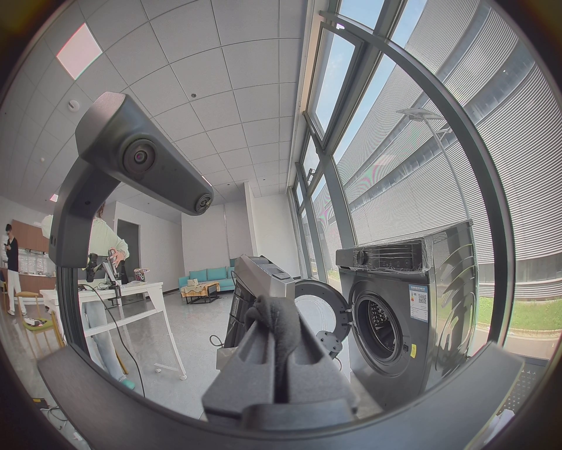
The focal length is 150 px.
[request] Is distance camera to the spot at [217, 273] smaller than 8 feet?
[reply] no
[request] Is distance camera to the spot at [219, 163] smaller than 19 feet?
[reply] yes
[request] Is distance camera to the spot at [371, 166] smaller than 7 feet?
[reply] yes
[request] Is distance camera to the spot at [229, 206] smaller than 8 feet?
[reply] no
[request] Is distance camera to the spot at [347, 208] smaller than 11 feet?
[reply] yes
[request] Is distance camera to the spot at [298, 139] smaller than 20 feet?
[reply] yes
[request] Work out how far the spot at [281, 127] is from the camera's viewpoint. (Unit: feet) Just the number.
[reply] 8.4
